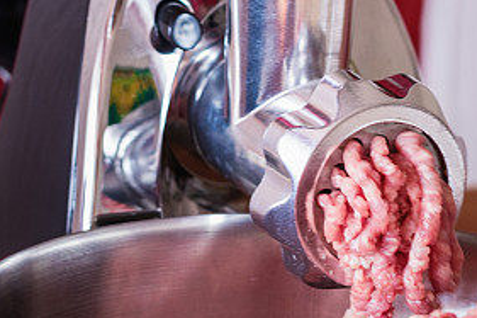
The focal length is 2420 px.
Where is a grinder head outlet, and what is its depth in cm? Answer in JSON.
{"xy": [321, 150], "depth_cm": 80.2}
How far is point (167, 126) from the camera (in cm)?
90.3
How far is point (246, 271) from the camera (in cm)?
87.6
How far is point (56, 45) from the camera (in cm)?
93.5
